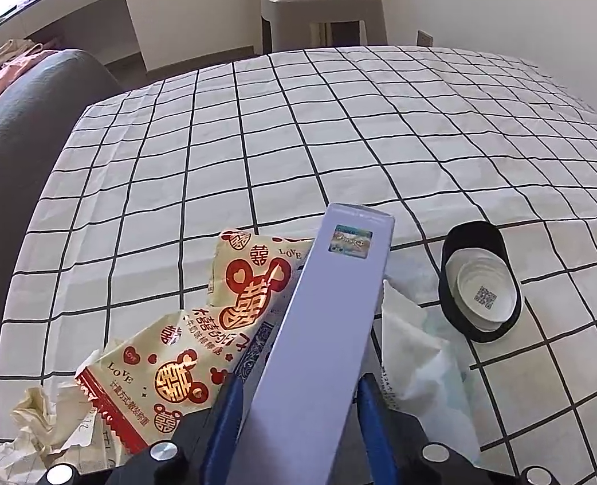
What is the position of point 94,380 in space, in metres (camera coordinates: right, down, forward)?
(-0.081, 0.051, 0.115)

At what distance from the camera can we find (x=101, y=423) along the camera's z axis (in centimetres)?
11.0

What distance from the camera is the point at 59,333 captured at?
6.75 inches

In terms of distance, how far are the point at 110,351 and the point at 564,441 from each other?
0.706 feet

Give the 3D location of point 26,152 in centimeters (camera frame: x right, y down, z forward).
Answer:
(-51.7, -20.2, 51.9)

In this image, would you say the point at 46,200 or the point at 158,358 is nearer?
the point at 158,358

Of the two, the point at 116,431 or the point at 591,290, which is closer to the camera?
the point at 116,431

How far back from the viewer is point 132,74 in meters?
1.745

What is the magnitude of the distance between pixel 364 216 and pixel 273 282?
49 millimetres

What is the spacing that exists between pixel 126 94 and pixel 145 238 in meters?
0.302

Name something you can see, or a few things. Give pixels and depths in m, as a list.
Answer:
- wrappers [160, 366]: 0.128 m

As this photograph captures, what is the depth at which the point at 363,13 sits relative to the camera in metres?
0.748

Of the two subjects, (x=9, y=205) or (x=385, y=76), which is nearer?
(x=385, y=76)

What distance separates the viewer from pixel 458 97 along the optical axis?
335 millimetres

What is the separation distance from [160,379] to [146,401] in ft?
0.038

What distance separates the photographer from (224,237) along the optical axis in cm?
17.1

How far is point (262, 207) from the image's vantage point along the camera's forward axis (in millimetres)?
228

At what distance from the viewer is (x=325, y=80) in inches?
14.23
